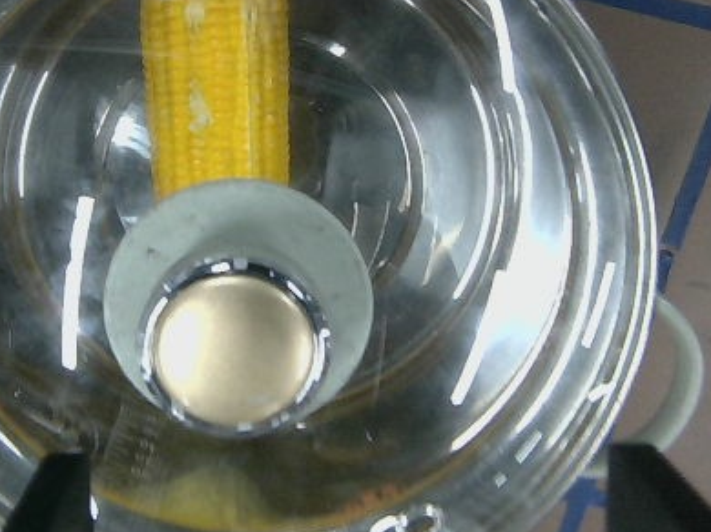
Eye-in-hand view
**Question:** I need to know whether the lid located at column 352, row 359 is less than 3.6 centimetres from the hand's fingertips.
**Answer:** nope

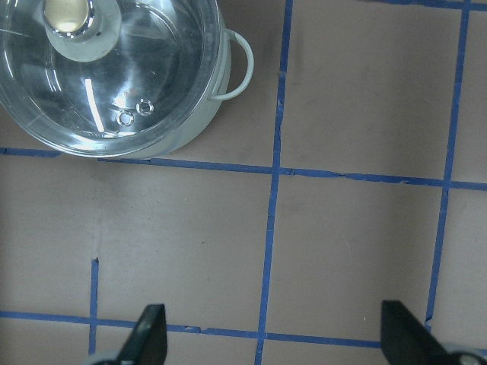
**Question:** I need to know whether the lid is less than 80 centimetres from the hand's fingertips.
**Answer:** yep

